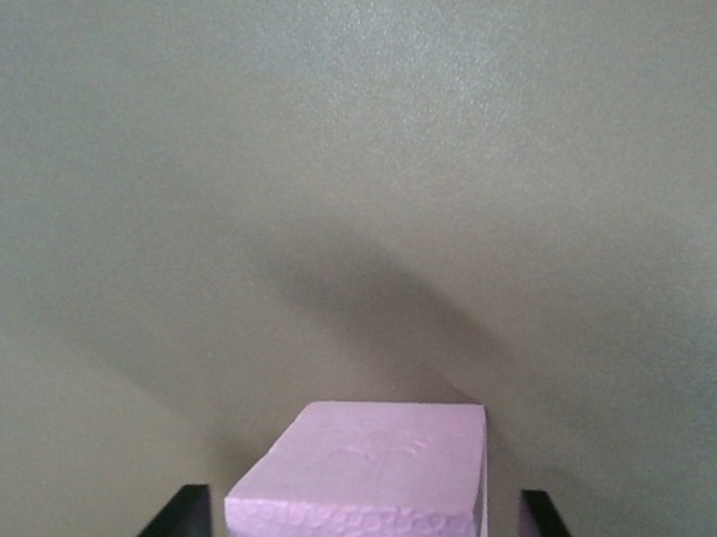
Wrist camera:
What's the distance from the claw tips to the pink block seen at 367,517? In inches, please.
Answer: Roughly 1.9 in.
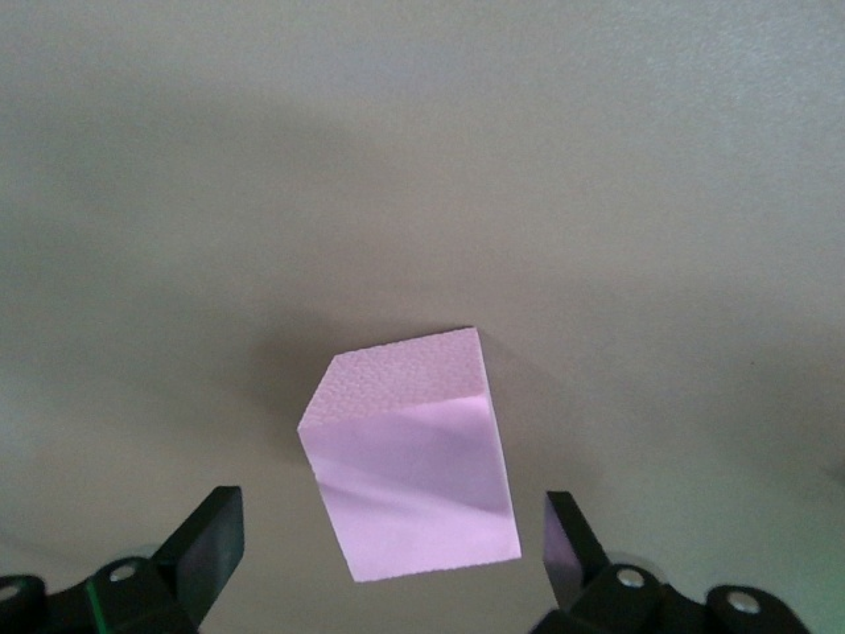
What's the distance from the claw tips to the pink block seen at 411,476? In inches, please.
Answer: Roughly 0.8 in.
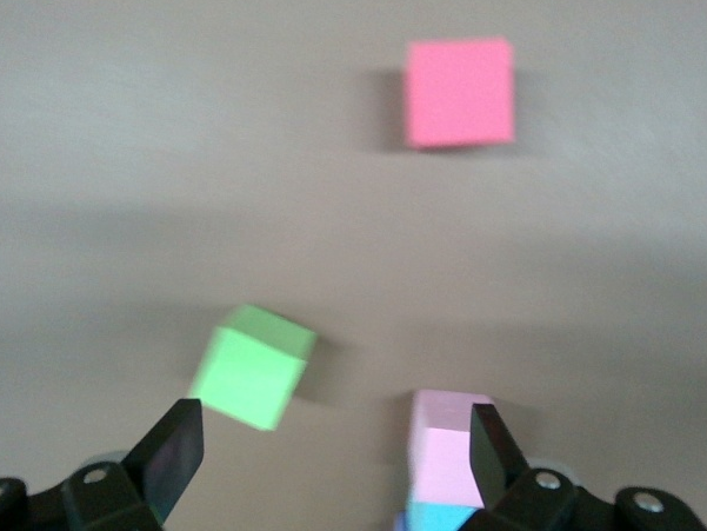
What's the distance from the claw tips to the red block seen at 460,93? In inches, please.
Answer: Roughly 8.4 in.
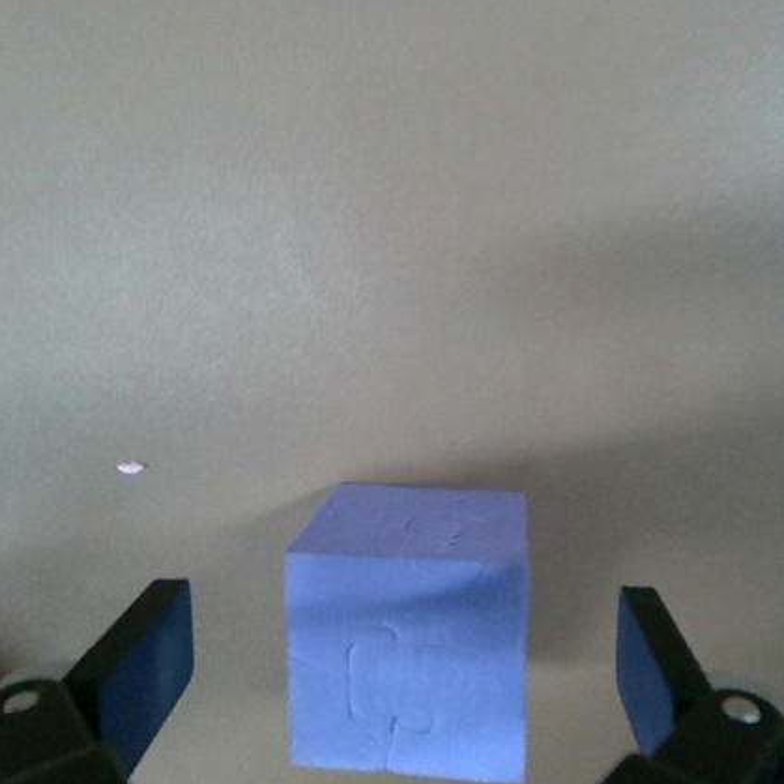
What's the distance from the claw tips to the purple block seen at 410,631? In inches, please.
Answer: Roughly 0.3 in.
